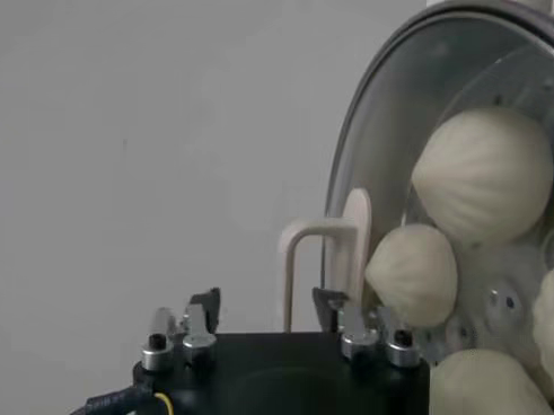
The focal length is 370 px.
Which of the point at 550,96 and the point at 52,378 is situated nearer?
the point at 550,96

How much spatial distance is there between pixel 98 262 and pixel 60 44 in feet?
0.952

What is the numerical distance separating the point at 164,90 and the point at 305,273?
31.5 centimetres

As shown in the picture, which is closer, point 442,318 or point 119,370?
point 442,318

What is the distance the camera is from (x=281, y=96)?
0.500 m

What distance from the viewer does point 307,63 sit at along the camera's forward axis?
0.498 metres

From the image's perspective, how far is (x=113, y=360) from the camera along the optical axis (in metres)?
0.500

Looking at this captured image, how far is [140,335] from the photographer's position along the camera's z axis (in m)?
0.503

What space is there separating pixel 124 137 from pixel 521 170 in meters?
0.441

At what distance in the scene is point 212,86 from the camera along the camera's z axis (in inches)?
19.22

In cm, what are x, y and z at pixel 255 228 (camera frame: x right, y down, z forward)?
(-3.1, 2.9, 51.4)

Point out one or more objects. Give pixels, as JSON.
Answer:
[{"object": "clear glass cover", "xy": [381, 147]}]

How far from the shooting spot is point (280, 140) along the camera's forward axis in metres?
0.507

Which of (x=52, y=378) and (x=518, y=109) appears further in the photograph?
(x=52, y=378)

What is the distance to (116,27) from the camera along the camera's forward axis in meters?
0.466

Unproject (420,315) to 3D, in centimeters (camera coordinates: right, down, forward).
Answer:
(10.1, 7.6, 26.9)

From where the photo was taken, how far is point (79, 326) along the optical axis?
19.34 inches

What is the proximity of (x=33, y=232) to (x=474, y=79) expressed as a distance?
0.521m
